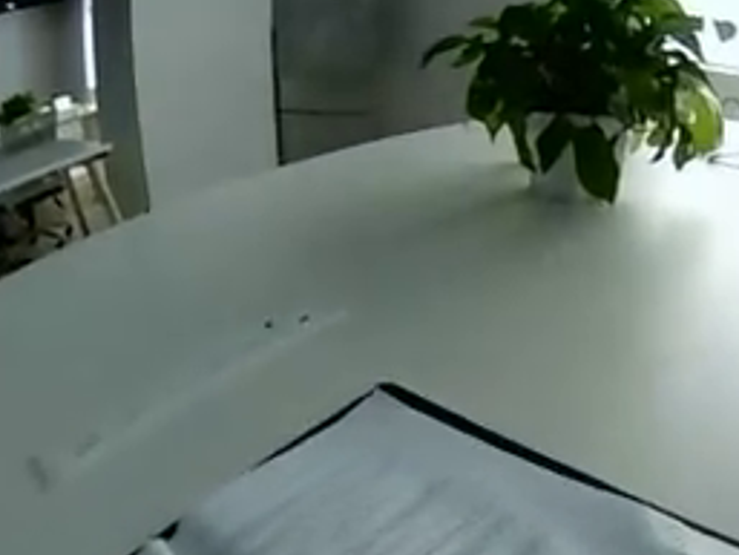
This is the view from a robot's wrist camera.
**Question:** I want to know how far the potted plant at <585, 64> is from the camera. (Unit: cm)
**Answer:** 69.2 cm

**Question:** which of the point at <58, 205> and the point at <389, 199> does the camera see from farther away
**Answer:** The point at <58, 205>

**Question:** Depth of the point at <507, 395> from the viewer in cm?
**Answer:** 40.8 cm

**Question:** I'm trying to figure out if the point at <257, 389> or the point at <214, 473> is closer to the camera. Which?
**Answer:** The point at <214, 473>

